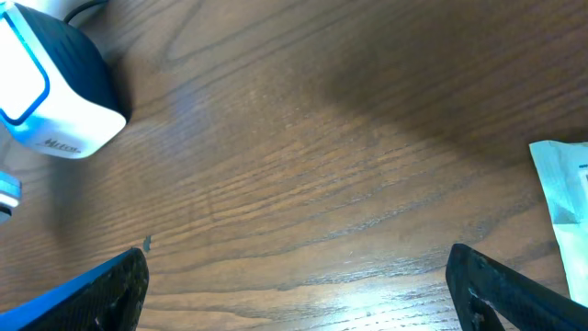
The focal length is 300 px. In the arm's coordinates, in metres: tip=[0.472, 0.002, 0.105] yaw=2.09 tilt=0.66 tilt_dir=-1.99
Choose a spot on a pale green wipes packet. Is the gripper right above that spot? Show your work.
Pale green wipes packet: at (560, 157)
Where the gripper would land: (363, 231)
Offset right in the picture ≈ 0.101 m
Offset up in the picture ≈ 0.044 m
Picture right, in the arm's axes = (cos(yaw), sin(yaw)) = (cos(2.09), sin(2.09)) = (-0.496, 0.868)
Picture up, in the arm's axes = (-sin(yaw), cos(yaw)) = (-0.868, -0.496)
Move = offset right × picture right + offset up × picture up = 0.101 × (-0.496, 0.868) + 0.044 × (-0.868, -0.496) = (-0.088, 0.066) m
Goal = tip + move = (0.472, 0.002) + (-0.088, 0.066) = (0.384, 0.068) m
Distance to move = √((-0.088)² + 0.066²) = 0.110 m
Lined up (within 0.02 m)? 0.110 ≥ 0.02, so no
